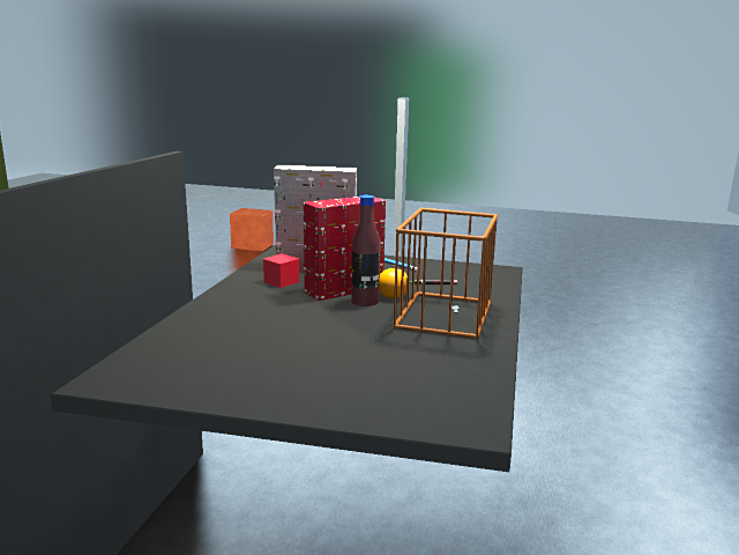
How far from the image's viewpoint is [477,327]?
4.035ft

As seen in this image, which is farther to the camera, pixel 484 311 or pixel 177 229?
pixel 177 229

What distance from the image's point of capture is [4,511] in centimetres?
132.0

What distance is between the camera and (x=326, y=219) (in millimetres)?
1380

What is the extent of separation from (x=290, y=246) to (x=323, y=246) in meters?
0.218

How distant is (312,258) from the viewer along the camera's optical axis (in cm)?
141.9

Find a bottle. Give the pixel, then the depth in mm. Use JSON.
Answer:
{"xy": [365, 257], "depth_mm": 1366}

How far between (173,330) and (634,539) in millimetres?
1348

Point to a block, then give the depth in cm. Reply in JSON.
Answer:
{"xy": [281, 271], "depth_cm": 149.3}

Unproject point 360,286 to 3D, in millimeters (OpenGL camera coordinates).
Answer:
(-18, -18, -1388)

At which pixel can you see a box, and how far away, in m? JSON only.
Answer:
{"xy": [334, 244], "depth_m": 1.409}

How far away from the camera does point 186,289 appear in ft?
6.346

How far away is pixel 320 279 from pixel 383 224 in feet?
0.629

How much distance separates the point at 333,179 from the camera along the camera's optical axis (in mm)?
1538

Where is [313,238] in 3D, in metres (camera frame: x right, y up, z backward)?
(-0.118, 0.082, -1.400)

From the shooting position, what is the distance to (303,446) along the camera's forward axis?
218.1 cm

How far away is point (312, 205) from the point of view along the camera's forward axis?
4.544 ft

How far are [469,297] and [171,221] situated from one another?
0.871 metres

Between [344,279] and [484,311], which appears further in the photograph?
[344,279]
